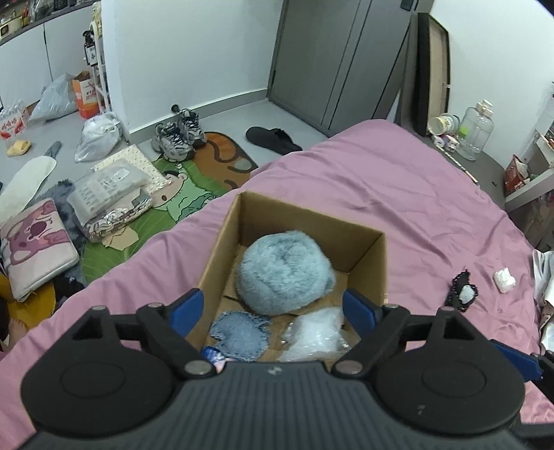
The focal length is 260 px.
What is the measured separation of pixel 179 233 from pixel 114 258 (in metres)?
0.58

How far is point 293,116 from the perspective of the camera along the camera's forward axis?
4.693 ft

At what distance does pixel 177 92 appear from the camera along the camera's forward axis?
1.07 meters

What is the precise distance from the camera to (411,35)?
0.49 metres

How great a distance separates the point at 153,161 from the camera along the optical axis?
1.01 metres

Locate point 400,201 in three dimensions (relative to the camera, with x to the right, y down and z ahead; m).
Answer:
(0.218, -0.050, 0.408)

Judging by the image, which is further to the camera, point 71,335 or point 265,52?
point 265,52

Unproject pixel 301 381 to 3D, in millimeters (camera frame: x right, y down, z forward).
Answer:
(7, 37, 55)

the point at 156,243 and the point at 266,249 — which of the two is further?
the point at 156,243

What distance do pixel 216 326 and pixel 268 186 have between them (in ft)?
0.70

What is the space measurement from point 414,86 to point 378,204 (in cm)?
52.3

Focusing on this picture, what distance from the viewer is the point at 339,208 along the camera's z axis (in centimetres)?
37.7

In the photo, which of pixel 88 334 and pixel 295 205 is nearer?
pixel 88 334

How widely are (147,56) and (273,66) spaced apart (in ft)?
2.60

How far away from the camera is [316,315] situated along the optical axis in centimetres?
23.6

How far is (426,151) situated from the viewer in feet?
1.72

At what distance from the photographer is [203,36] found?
0.92 m
